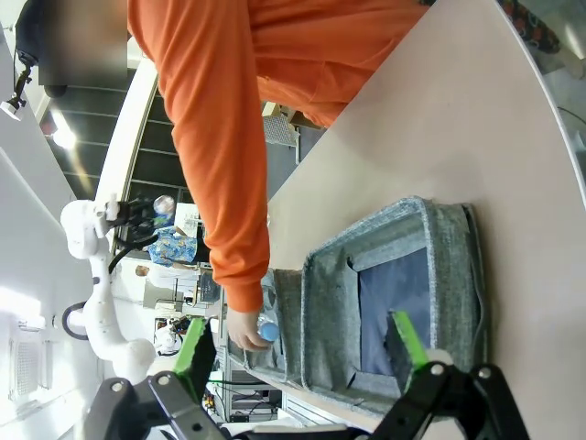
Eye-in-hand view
**Which is farther from the spot the photo was taken from, the spot at pixel x=426, y=90 or the spot at pixel x=303, y=332?
1. the spot at pixel x=303, y=332
2. the spot at pixel x=426, y=90**
1

**From this vantage point, how far off is the spot at pixel x=38, y=278?
1. 4.8 ft
2. 8.3 ft**
2

**9.6 ft: is the spot at pixel x=83, y=103 farther than that from the camera?
1. Yes
2. No**
1

